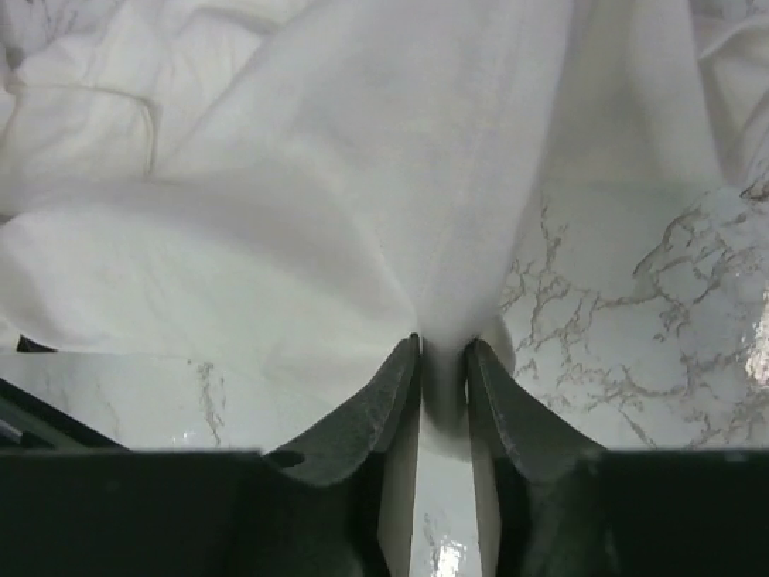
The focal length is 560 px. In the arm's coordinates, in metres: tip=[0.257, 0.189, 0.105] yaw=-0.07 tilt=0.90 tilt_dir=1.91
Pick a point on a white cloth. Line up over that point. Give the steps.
White cloth: at (269, 176)
Going straight down, the gripper lands at: (442, 352)
Offset right in the image ~ -0.117 m
Offset up in the image ~ 0.060 m
Image right, in the arm's axes = (cos(yaw), sin(yaw)) = (cos(-0.07), sin(-0.07)) = (0.998, -0.070)
Image up, in the arm's axes = (-sin(yaw), cos(yaw)) = (0.070, 0.998)
Move = offset right * image right + offset up * image up = -0.117 * (0.998, -0.070) + 0.060 * (0.070, 0.998) = (-0.113, 0.068) m
Goal = tip + move = (0.257, 0.189) + (-0.113, 0.068) = (0.144, 0.257) m
Distance to move = sqrt((-0.113)**2 + 0.068**2) = 0.132 m
Lined up already (within 0.02 m)? 0.132 >= 0.02, so no
